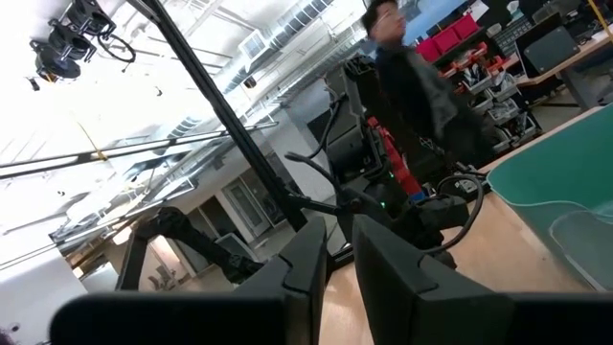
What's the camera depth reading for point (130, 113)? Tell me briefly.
It's roughly 3.67 meters from the lens.
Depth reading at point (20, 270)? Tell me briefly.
Depth: 4.20 meters.
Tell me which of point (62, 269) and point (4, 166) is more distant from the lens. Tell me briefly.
Point (62, 269) is deeper.
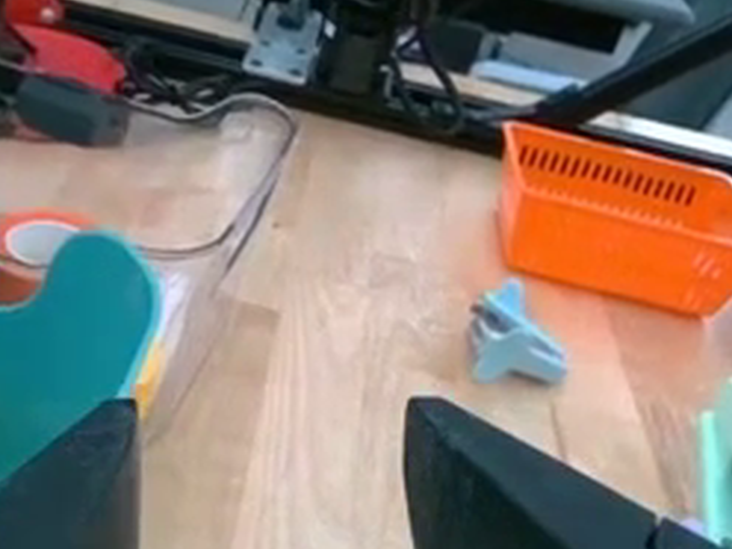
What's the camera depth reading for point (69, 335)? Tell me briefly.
It's roughly 0.31 meters from the lens.
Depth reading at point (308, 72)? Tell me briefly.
Depth: 0.76 meters.
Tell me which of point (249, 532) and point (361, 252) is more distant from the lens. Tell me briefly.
Point (361, 252) is deeper.
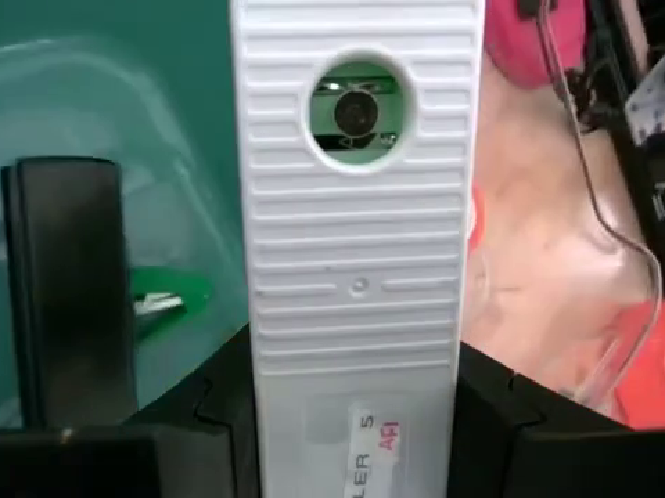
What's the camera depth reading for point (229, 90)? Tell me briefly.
It's roughly 0.18 meters from the lens.
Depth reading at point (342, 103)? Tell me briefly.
Depth: 0.06 meters.
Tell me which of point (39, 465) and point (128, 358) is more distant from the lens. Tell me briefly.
Point (128, 358) is deeper.
